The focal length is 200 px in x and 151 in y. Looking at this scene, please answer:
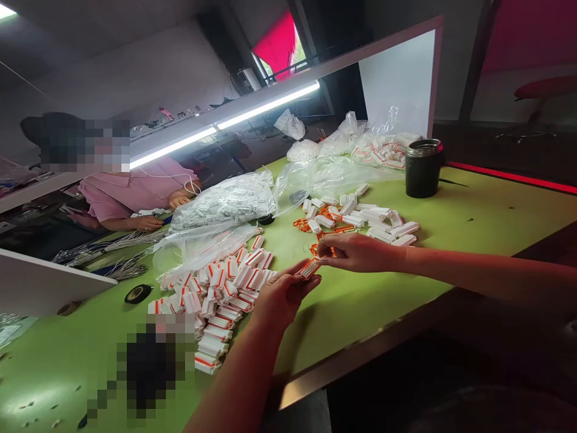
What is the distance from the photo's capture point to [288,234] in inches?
20.23

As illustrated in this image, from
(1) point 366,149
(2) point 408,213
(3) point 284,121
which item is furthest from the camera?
(3) point 284,121

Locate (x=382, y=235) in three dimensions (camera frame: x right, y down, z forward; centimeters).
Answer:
(19.0, 4.9, 38.0)

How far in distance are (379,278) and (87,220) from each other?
114.67 inches

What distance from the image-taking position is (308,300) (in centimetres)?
33.7

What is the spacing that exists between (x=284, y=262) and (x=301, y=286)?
0.11m

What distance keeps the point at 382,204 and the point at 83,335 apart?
2.843 feet

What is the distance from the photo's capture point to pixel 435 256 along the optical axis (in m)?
0.24

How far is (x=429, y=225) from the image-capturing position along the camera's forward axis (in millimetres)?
375

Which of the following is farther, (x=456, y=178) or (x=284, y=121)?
(x=284, y=121)

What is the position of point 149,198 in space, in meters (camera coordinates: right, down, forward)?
(-0.658, -0.111, 0.993)

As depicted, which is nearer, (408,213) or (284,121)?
(408,213)

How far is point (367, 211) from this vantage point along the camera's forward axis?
1.364 feet

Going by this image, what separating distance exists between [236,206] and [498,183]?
2.069 feet

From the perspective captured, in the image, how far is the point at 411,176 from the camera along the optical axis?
40.3cm

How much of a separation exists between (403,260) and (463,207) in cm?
26.2

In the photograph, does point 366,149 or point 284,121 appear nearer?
point 366,149

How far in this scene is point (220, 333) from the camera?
1.170 feet

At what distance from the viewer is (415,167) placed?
0.38 m

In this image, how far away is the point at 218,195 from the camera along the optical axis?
61.5 centimetres

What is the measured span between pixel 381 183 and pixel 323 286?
0.40 metres

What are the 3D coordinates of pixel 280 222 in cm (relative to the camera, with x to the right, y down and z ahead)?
(-2.0, 2.3, 56.5)

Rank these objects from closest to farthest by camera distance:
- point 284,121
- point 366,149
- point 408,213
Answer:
point 408,213 → point 366,149 → point 284,121
